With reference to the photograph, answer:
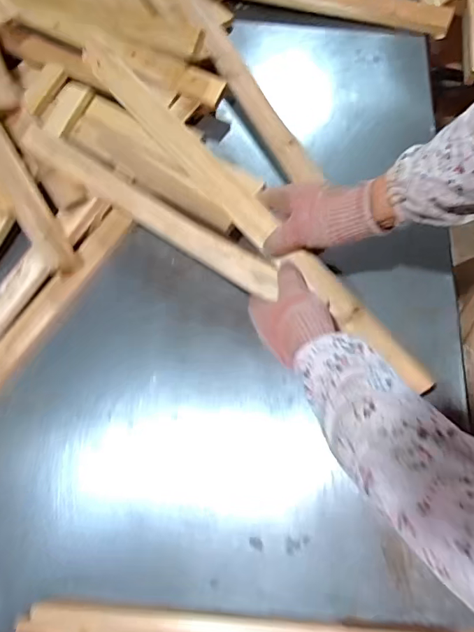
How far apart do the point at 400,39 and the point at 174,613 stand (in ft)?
2.764

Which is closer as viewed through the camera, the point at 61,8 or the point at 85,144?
the point at 85,144

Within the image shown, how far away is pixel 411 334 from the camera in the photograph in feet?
1.820

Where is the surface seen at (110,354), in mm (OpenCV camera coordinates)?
(-171, 51, 596)

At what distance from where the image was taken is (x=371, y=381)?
385 mm

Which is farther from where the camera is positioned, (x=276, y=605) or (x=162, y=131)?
(x=162, y=131)

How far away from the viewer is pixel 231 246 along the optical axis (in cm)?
55.2

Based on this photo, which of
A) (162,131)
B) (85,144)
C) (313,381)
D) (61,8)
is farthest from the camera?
(61,8)

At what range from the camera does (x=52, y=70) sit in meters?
0.719

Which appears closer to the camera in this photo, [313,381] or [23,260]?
[313,381]

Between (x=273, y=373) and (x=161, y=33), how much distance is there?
535 mm

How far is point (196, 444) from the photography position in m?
0.560

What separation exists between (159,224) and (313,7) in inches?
18.20

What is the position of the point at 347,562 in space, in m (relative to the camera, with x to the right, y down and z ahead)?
(0.120, 0.267, 0.480)

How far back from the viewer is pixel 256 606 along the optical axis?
46.7 cm

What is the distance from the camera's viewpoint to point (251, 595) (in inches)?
18.56

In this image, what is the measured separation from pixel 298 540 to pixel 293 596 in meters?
0.054

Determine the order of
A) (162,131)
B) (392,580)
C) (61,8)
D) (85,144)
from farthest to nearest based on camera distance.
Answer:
(61,8)
(85,144)
(162,131)
(392,580)

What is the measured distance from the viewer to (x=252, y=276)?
0.536 m

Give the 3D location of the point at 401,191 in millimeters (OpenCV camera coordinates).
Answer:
(157, -119, 422)

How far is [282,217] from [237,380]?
0.218 metres

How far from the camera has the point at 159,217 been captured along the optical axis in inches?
22.69

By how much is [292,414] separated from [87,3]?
754 millimetres
